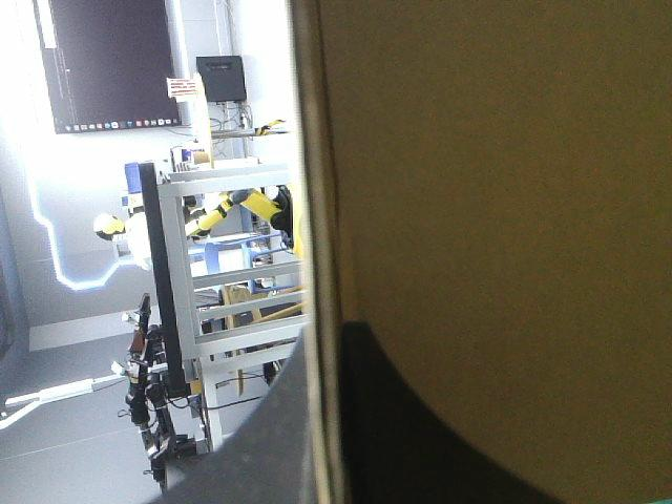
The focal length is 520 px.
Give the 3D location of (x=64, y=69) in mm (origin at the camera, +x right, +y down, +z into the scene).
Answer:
(-2394, -1405, 4703)

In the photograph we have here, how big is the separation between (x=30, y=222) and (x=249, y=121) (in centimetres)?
220.5

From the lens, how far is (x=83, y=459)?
3.279 metres

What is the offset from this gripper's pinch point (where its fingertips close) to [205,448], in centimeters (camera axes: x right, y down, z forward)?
(-47.4, 80.1, 183.4)

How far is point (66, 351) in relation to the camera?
475.4 centimetres

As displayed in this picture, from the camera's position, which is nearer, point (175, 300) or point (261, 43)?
point (175, 300)

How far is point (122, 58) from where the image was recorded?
15.866 feet

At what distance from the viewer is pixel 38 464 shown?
3.260m

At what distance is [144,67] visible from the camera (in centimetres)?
490.8

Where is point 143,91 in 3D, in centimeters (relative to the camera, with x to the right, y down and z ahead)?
(-177.9, -127.1, 493.5)

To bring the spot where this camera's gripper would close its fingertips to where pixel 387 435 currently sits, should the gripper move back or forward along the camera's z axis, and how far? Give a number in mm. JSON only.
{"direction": "back", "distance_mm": 47}

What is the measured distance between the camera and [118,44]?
4811 mm

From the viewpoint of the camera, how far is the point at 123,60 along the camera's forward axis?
4.842 m

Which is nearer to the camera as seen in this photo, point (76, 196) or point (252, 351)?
point (252, 351)

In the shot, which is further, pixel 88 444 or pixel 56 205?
pixel 56 205

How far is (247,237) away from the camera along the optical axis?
15.339 ft

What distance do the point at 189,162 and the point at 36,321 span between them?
2.404m

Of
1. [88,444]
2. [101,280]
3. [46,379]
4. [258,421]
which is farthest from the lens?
[101,280]

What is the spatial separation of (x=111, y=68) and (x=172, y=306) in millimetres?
3892

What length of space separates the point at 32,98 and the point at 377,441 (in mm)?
5434

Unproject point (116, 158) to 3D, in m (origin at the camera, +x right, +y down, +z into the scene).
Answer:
(-2.045, -0.648, 4.954)

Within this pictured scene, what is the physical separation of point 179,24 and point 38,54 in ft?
4.098

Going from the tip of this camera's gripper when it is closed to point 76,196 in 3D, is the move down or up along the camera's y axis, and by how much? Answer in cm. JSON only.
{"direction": "up", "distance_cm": 30.6}

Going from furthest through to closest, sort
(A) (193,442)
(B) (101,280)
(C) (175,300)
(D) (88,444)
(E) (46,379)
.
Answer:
(B) (101,280)
(E) (46,379)
(D) (88,444)
(A) (193,442)
(C) (175,300)

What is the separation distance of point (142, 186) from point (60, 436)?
2737 millimetres

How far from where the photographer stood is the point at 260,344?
1965mm

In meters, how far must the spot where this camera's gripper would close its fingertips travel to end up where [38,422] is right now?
4.276
